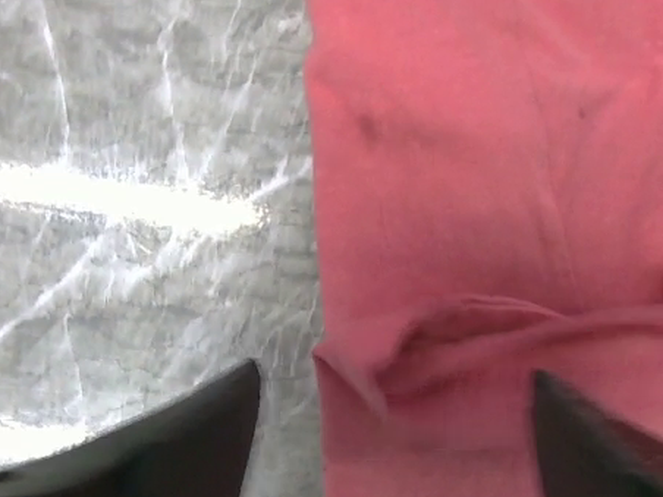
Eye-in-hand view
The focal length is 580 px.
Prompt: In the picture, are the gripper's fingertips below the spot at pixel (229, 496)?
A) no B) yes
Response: A

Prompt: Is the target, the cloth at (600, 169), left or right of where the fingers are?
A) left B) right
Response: B

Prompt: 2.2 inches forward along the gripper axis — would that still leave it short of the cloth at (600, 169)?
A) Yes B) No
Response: A

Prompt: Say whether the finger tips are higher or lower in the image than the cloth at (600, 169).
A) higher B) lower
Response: B

